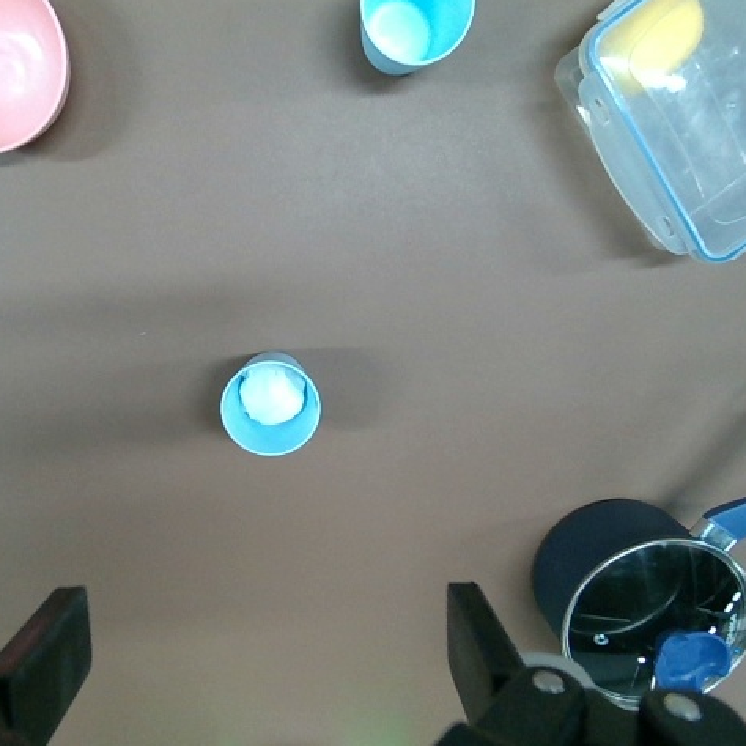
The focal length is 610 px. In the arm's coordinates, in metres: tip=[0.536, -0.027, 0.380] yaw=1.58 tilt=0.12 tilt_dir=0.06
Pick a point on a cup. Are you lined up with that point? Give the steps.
Cup: at (284, 438)
Going straight down, the gripper lands at: (291, 334)
Offset right in the picture ≈ -0.007 m
Offset up in the picture ≈ -0.077 m
Picture right, in the arm's axes = (cos(yaw), sin(yaw)) = (cos(1.58), sin(1.58)) = (-0.009, 1.000)
Picture up, in the arm's axes = (-sin(yaw), cos(yaw)) = (-1.000, -0.009)
Move = offset right × picture right + offset up × picture up = -0.007 × (-0.009, 1.000) + (-0.077) × (-1.000, -0.009) = (0.077, -0.006) m
Goal = tip + move = (0.536, -0.027) + (0.077, -0.006) = (0.613, -0.033) m
Distance to move = √(0.077² + (-0.006)²) = 0.077 m
Lined up (within 0.02 m)? 0.077 ≥ 0.02, so no
